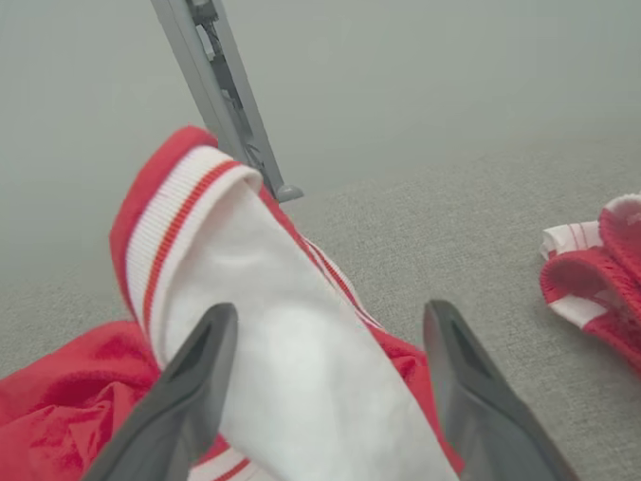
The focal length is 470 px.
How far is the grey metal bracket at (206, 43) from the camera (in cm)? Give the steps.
Physical span: about 7.3 cm
Edges: (177, 57), (231, 33)
Span in pixels = sqrt((231 - 177)^2 + (57 - 33)^2) = 59 px
Depth = focal length * physical span / span in pixels = 470 * 7.3 / 59 = 58.2 cm
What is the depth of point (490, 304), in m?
0.223
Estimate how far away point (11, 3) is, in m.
0.514
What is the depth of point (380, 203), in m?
0.338
